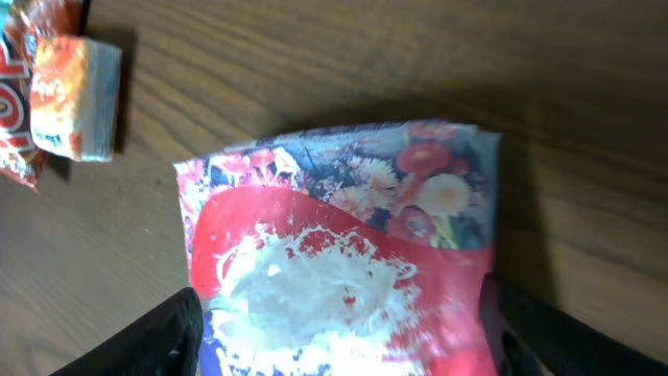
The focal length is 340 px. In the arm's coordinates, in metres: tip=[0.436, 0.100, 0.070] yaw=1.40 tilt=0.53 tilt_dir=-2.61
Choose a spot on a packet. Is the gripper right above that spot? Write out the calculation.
Packet: at (334, 240)
Going straight down, the gripper lands at: (344, 296)
Gap right in the picture: about -0.004 m
Gap up in the picture: about 0.017 m
Picture right, in the arm's axes = (cos(yaw), sin(yaw)) = (cos(1.40), sin(1.40)) = (0.170, 0.985)
Picture up, in the arm's axes = (-sin(yaw), cos(yaw)) = (-0.985, 0.170)
Move = gap right * picture right + gap up * picture up = -0.004 * (0.170, 0.985) + 0.017 * (-0.985, 0.170) = (-0.017, -0.001) m
Target = tip + move = (0.436, 0.100) + (-0.017, -0.001) = (0.419, 0.099) m
Distance to move = sqrt((-0.017)^2 + (-0.001)^2) = 0.017 m
Lined up (within 0.02 m)? 0.017 < 0.02, so yes
